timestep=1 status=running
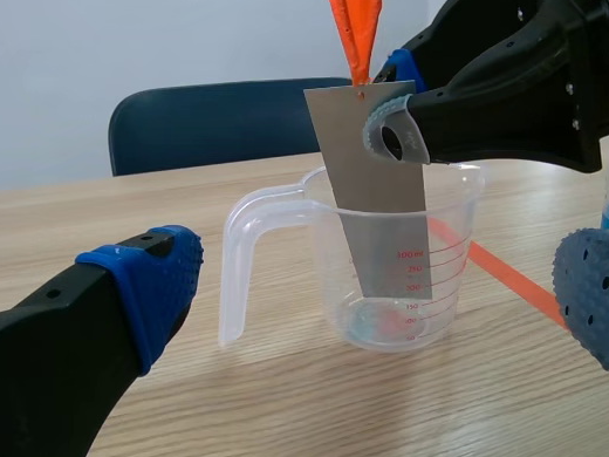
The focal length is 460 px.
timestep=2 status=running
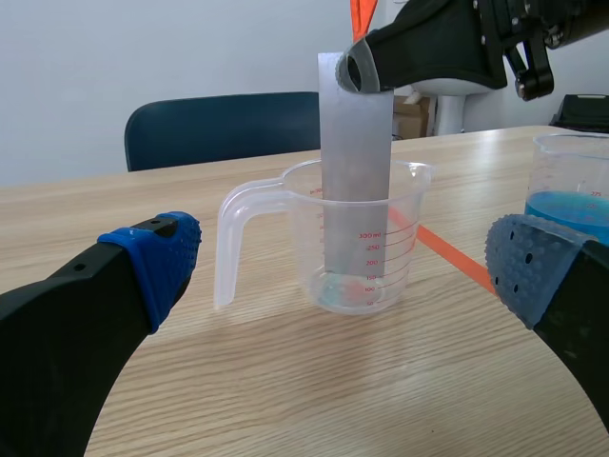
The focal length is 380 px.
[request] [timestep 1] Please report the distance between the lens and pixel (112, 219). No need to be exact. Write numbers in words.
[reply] eighteen inches
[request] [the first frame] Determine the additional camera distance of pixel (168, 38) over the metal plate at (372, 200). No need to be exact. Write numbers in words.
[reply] forty-one inches
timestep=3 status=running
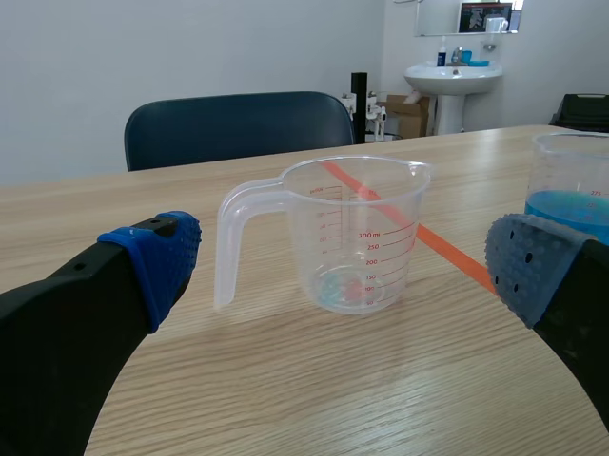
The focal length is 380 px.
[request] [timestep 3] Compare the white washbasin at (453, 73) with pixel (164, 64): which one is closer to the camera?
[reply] pixel (164, 64)
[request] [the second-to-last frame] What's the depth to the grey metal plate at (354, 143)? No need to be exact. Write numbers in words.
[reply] eight inches
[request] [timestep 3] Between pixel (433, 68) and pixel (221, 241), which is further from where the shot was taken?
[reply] pixel (433, 68)
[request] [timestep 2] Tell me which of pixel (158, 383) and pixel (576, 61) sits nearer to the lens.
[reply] pixel (158, 383)
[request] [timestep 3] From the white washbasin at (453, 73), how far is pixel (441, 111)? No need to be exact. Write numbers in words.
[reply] nine inches
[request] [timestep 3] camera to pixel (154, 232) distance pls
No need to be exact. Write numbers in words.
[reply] four inches
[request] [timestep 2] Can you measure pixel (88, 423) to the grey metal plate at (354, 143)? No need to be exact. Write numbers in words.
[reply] seven inches
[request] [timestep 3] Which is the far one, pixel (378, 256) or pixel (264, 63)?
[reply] pixel (264, 63)
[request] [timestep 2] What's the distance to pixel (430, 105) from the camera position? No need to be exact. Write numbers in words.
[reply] ninety-seven inches
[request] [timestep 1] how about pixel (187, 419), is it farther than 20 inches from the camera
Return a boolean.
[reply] false
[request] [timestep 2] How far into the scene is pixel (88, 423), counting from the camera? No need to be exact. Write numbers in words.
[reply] three inches
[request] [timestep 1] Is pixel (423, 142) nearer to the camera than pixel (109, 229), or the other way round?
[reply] pixel (423, 142)
